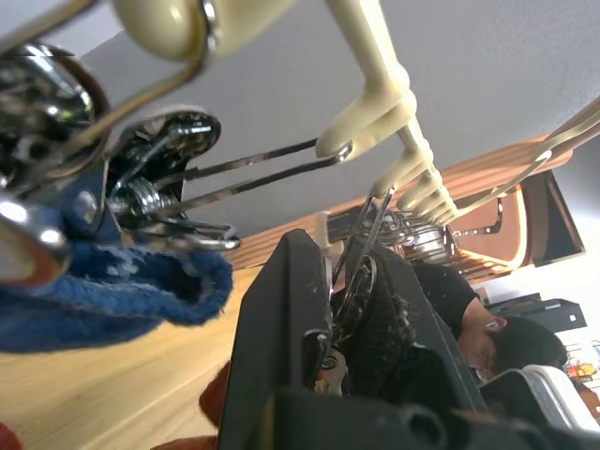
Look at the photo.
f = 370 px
The spot at pixel x=369, y=113 lies at a distance from the metal clip at x=361, y=282 of about 37 millimeters.
The spot at pixel x=379, y=312 lies at a distance from the spot at pixel x=413, y=332 of about 9 millimeters.
The spot at pixel x=155, y=423 lies at a distance from the spot at pixel x=293, y=289 of about 293 millimeters.
The spot at pixel x=421, y=348 lies at a distance from the spot at pixel x=390, y=291 of about 13 millimeters.
Seen from the camera, the metal clip at x=361, y=282 lies at a depth of 77 millimeters.
The distance between the lens and the spot at pixel x=379, y=312 is 71 millimeters.
